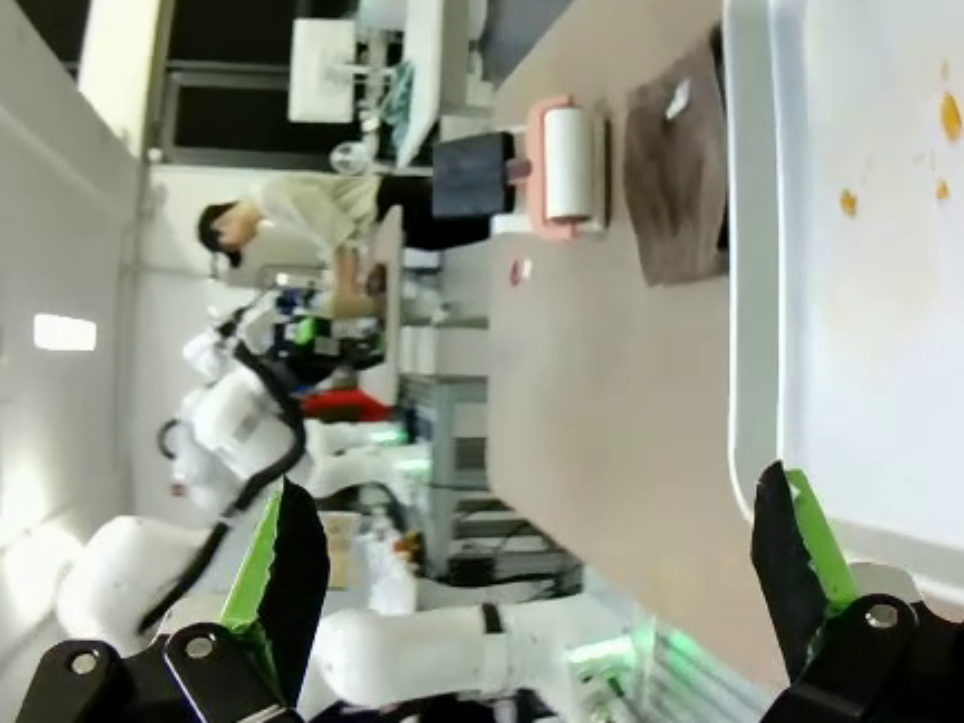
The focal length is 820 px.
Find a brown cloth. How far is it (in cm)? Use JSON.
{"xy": [675, 157], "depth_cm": 59.4}
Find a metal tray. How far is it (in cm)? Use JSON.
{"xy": [962, 313], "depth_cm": 32.3}
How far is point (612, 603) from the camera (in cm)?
97.5
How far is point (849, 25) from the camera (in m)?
0.41
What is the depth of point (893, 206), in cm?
37.3
